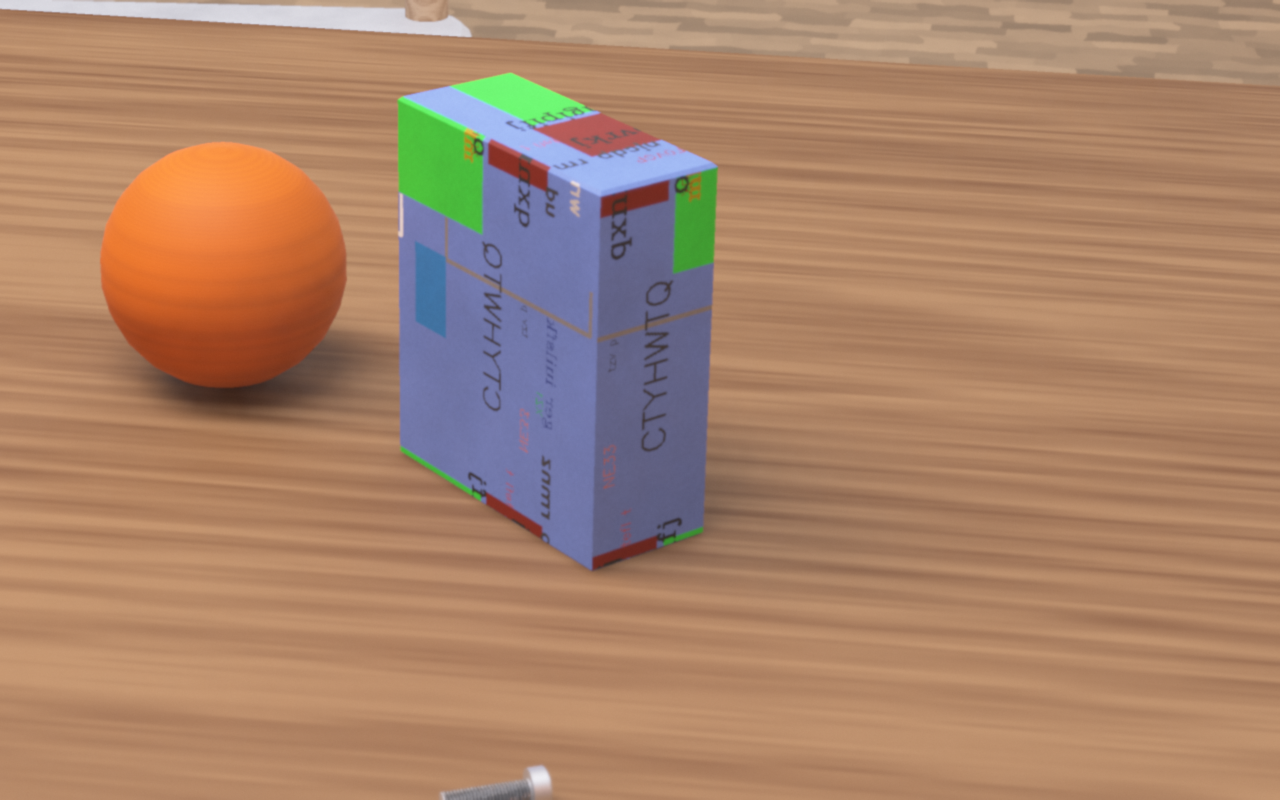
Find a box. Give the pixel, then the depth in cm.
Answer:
[555, 315], 59.7 cm

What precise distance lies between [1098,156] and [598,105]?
14.9 cm

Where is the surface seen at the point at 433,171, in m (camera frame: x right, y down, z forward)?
(-0.044, -0.048, 0.620)

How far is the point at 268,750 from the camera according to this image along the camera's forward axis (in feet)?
1.784

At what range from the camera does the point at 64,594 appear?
1.955 ft

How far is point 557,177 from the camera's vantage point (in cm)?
58.5

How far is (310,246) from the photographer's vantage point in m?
0.665

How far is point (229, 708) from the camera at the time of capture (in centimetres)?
55.7

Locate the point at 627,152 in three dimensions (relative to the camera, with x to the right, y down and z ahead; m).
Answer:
(-0.003, -0.050, 0.596)

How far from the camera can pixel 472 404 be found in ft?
2.068

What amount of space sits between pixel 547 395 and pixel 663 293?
3.4 centimetres

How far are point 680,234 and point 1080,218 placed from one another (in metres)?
0.241

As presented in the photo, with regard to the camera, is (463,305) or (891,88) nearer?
(463,305)

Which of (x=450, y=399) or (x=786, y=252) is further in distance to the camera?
(x=786, y=252)

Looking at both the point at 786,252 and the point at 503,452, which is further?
the point at 786,252

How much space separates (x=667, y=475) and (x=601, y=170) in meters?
0.069

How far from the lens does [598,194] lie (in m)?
0.576

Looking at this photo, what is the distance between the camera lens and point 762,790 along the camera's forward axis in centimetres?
53.6
